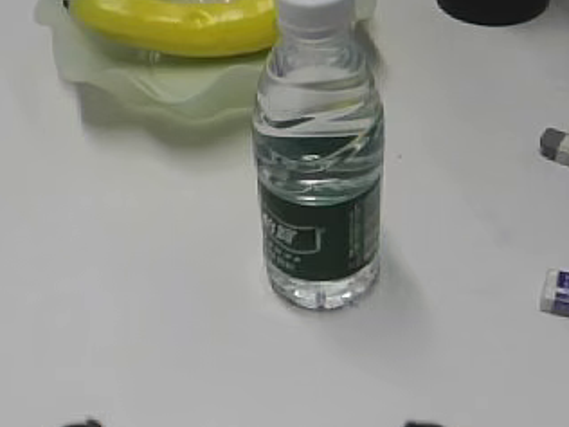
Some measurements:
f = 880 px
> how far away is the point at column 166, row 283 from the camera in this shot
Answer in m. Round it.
0.46m
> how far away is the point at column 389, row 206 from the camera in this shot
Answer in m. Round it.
0.49m
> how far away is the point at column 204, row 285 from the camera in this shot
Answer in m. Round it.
0.46m
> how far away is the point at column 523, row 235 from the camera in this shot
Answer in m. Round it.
0.47m
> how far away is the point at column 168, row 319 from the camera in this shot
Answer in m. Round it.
0.44m
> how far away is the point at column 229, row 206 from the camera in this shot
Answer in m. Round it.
0.50m
